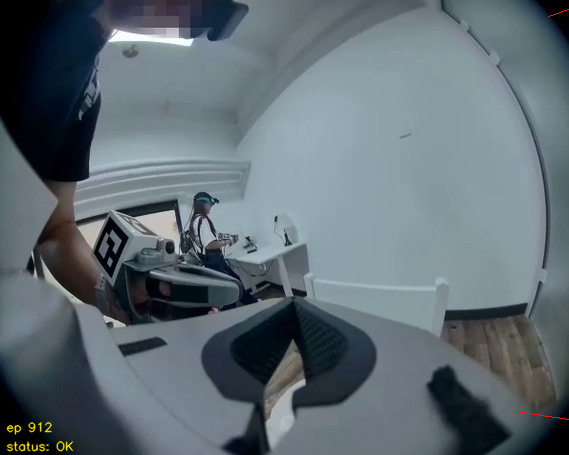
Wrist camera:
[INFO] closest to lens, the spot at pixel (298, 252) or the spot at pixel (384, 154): The spot at pixel (384, 154)
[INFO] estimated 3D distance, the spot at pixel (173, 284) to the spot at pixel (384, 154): 4.3 feet
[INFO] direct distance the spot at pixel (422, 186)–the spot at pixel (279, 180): 4.9 feet
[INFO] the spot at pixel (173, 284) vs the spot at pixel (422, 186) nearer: The spot at pixel (173, 284)
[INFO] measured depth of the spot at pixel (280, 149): 5.5 feet
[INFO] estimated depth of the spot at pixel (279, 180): 5.9 feet
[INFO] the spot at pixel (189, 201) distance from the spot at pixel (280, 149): 5.4 feet
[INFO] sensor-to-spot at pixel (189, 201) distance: 6.9 feet
